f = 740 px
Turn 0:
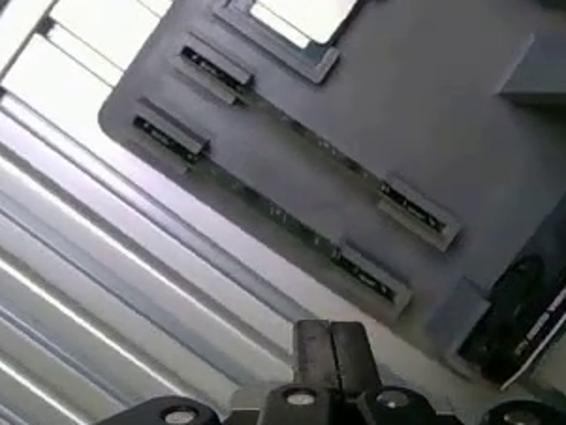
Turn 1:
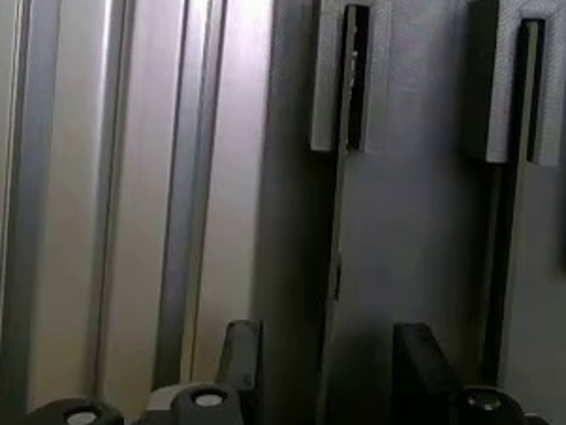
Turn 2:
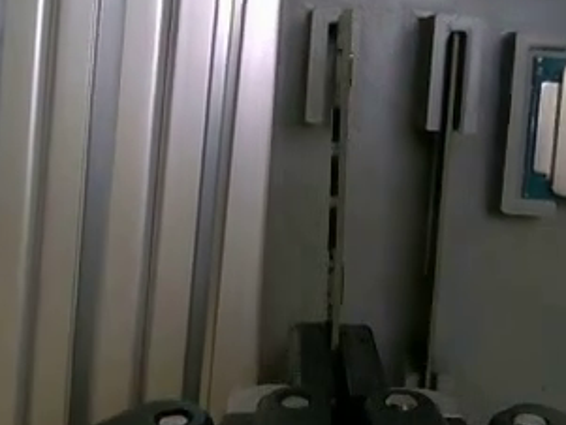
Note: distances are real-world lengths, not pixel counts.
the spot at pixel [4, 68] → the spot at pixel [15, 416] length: 12.0 cm
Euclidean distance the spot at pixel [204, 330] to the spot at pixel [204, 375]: 1.6 cm
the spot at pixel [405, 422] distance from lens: 10.7 cm
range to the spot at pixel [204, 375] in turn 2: 26.2 cm
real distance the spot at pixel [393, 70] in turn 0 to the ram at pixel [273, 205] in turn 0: 8.2 cm
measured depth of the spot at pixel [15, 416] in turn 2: 26.2 cm
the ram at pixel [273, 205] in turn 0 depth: 33.8 cm
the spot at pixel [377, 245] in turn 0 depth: 34.0 cm
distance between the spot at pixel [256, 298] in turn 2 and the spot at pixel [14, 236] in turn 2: 8.5 cm
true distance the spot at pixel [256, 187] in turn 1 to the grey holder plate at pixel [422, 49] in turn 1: 5.1 cm
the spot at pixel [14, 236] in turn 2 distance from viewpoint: 25.1 cm
